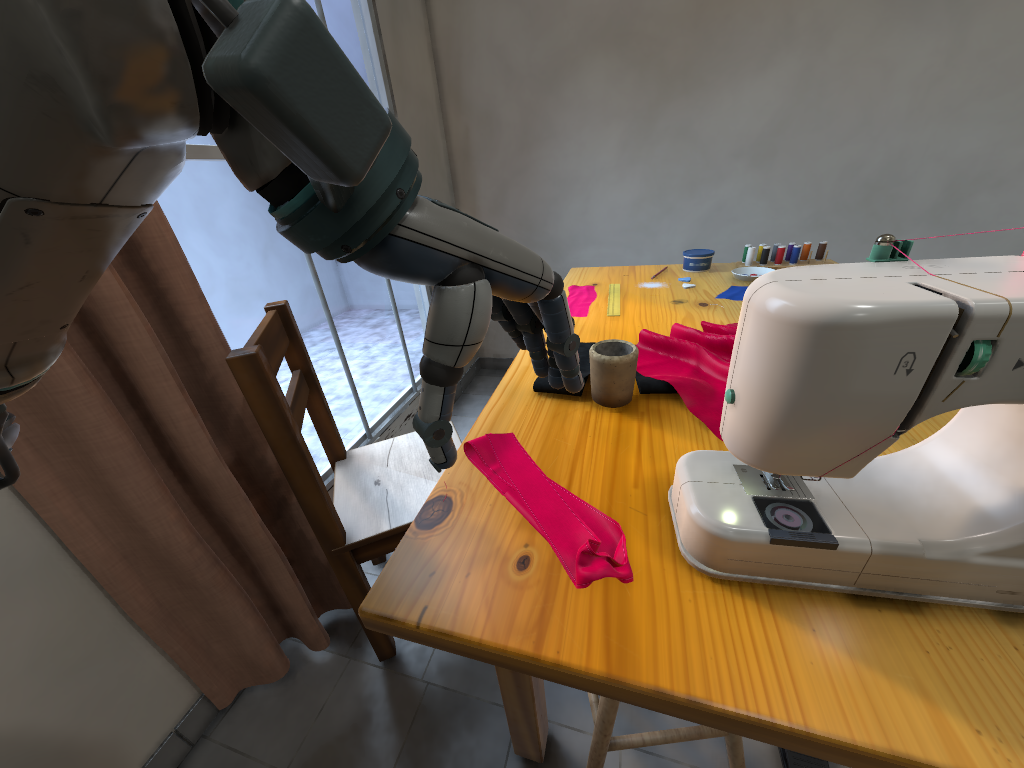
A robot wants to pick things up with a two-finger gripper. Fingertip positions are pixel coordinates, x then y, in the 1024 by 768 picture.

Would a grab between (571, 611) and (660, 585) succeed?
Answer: No

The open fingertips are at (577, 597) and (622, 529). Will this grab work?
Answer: Yes

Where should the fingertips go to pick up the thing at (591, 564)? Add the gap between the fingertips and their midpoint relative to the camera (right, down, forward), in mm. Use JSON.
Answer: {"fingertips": [[568, 590], [633, 536]], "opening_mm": 88, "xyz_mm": [86, 167, 351]}

